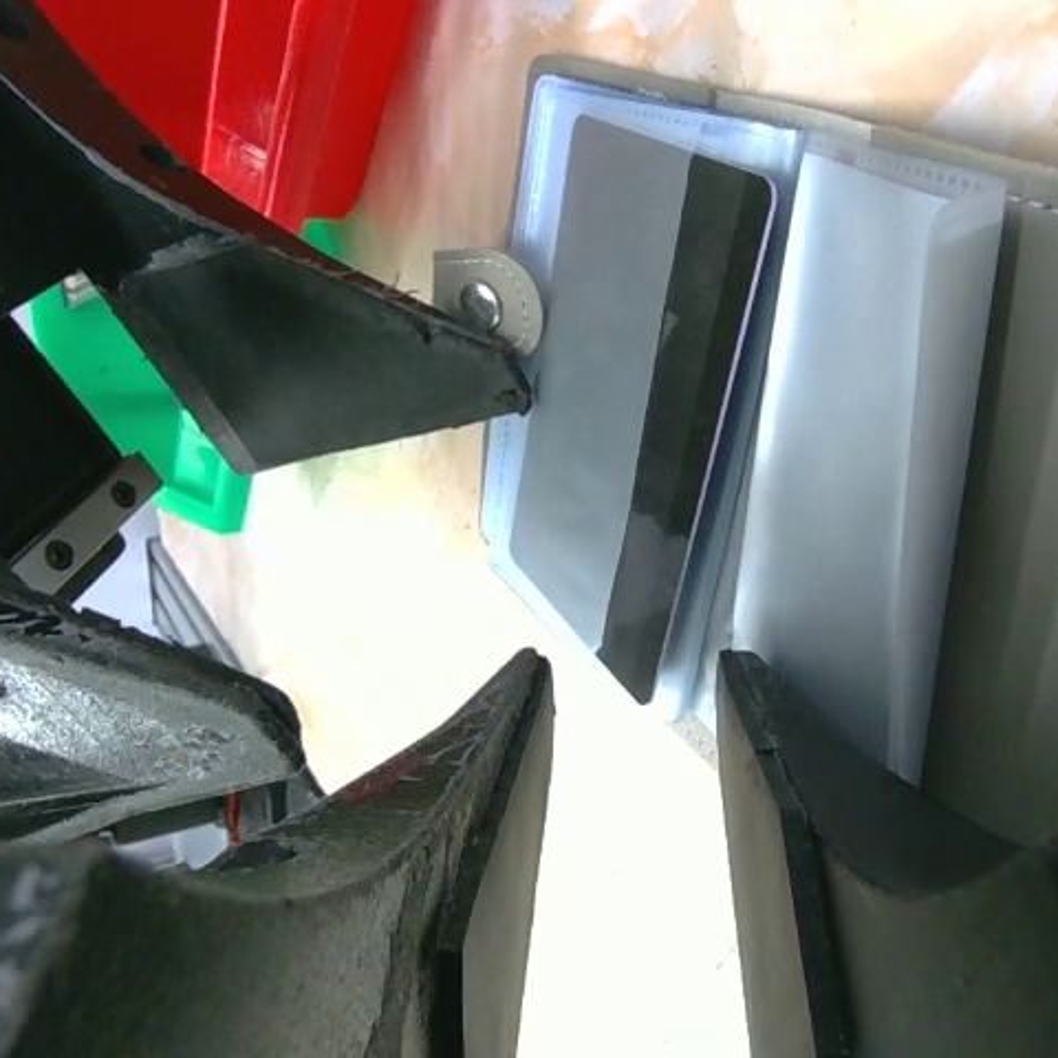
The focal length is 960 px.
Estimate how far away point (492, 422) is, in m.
0.196
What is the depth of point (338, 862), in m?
0.070
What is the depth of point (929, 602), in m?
0.112
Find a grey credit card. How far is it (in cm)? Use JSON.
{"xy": [666, 214], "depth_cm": 14.5}
